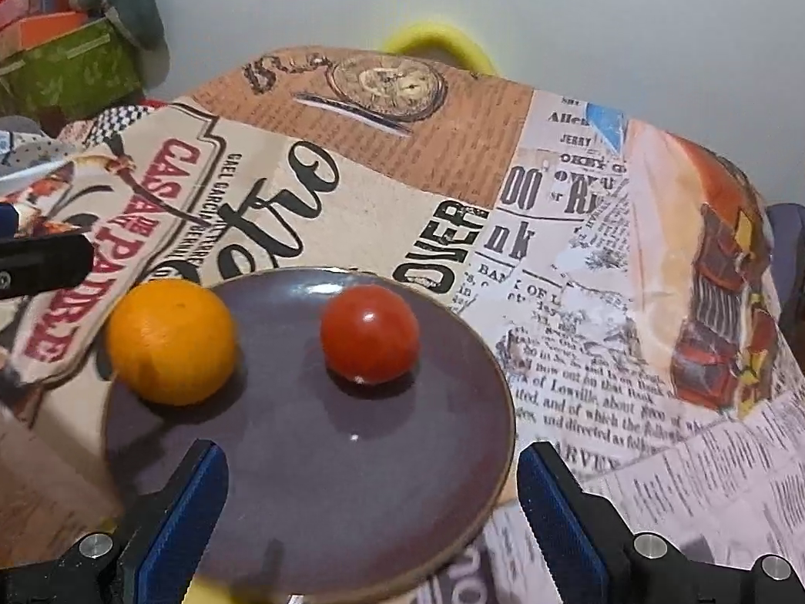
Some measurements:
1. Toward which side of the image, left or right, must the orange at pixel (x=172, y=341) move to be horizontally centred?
right
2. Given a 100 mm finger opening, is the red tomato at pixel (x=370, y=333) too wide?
No
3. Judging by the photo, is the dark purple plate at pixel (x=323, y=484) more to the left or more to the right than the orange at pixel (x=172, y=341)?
right
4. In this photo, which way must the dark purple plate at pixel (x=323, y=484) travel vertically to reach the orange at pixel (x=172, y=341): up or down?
up
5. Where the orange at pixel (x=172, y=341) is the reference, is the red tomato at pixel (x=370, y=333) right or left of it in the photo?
right
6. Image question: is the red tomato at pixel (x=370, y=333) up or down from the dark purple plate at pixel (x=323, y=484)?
up
